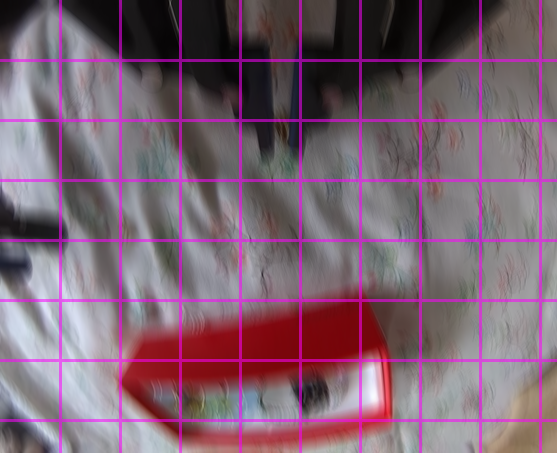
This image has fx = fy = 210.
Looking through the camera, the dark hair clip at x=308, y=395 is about thirteen centimetres away.
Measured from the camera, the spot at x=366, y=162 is thirteen centimetres away.
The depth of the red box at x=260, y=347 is fourteen centimetres.
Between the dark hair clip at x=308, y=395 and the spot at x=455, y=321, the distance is thirteen centimetres.
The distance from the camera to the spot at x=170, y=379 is twelve centimetres.
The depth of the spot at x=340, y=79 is seven centimetres.
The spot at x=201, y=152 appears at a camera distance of thirteen centimetres.
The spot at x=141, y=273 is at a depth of fifteen centimetres.
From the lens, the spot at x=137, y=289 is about sixteen centimetres away.
